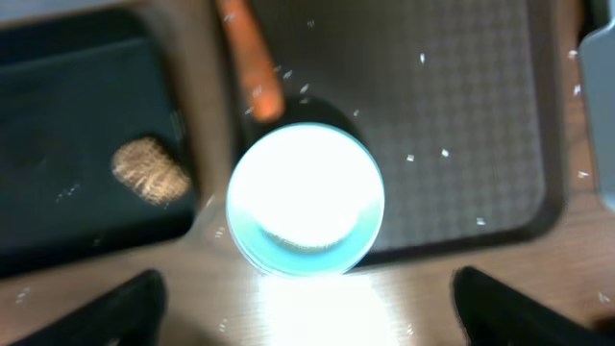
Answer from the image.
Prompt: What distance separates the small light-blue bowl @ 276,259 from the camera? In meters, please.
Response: 0.258

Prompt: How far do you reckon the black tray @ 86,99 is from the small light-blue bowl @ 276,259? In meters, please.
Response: 0.216

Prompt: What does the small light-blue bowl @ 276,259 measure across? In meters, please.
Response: 0.120

